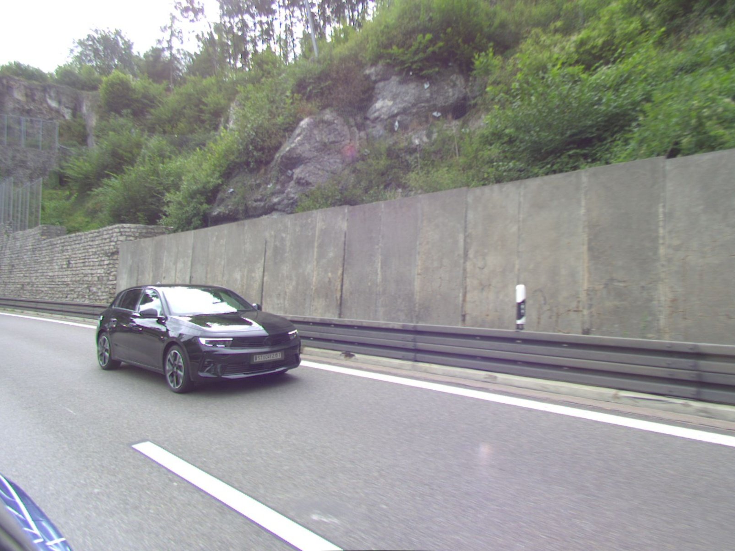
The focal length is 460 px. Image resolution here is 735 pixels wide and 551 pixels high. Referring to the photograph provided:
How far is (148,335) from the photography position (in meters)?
7.20

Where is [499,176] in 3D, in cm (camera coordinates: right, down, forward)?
(337, -246, 1155)

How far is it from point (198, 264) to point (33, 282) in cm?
1851

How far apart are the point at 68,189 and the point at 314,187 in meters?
40.7

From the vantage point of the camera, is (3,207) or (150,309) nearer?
(150,309)

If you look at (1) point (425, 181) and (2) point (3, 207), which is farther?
(2) point (3, 207)

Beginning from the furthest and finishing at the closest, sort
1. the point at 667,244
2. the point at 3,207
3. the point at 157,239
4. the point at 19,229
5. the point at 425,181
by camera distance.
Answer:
the point at 3,207
the point at 19,229
the point at 157,239
the point at 425,181
the point at 667,244

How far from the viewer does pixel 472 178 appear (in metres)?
12.8

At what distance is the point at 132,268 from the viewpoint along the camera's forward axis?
1775 cm

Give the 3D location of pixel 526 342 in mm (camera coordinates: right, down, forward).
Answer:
(2281, 939, 6512)

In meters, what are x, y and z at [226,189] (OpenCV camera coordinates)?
(-5.38, -3.20, 17.71)

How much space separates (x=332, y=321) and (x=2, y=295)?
3116cm

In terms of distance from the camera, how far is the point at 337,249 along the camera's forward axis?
10073mm

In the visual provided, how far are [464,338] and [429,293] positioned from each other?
4.48 feet

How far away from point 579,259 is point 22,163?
52.5m

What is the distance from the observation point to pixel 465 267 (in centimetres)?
780

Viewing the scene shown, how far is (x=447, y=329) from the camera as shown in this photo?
7.29 m

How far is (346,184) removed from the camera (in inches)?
545

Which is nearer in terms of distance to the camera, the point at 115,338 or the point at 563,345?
the point at 563,345

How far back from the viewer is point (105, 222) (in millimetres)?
34172

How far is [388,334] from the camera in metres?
8.10

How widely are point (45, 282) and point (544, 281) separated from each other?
1070 inches

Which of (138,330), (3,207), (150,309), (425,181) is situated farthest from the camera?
(3,207)
